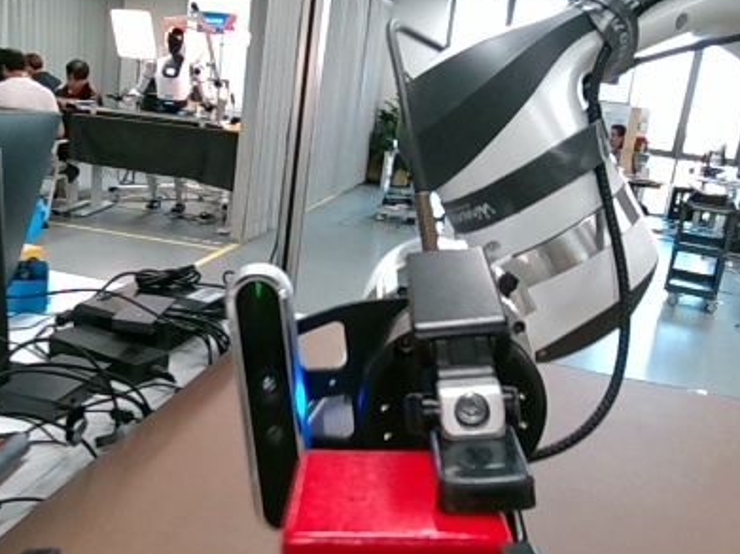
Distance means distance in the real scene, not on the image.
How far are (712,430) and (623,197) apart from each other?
0.995 m

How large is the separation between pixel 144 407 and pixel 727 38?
82.9 centimetres

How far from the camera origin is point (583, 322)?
0.384 metres

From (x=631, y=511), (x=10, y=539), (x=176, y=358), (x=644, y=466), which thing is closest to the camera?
(x=10, y=539)

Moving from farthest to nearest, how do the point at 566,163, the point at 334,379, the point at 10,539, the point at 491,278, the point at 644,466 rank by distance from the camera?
the point at 644,466
the point at 10,539
the point at 566,163
the point at 334,379
the point at 491,278

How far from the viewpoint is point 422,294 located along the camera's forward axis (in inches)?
9.98

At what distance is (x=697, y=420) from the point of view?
1265 millimetres

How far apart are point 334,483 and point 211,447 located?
770 millimetres

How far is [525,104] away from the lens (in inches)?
14.63

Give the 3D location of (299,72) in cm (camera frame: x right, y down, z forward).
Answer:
(-13.7, -39.5, 141.4)

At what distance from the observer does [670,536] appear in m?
0.878

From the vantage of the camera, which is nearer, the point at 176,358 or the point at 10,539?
the point at 10,539

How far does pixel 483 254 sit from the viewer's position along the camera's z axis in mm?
272

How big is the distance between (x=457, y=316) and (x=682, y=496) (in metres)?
0.884

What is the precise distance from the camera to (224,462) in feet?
2.956

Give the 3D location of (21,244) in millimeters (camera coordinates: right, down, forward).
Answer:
(-572, -53, 1172)

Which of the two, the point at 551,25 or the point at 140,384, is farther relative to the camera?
the point at 140,384

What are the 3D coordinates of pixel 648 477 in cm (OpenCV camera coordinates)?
(38.1, 27.6, 102.4)

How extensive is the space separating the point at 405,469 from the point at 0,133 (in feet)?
3.307

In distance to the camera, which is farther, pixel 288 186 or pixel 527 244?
pixel 288 186

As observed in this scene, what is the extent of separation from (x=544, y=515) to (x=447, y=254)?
27.55 inches

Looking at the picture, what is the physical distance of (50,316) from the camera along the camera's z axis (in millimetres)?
1324

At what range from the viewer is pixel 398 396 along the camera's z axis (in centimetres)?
27.0
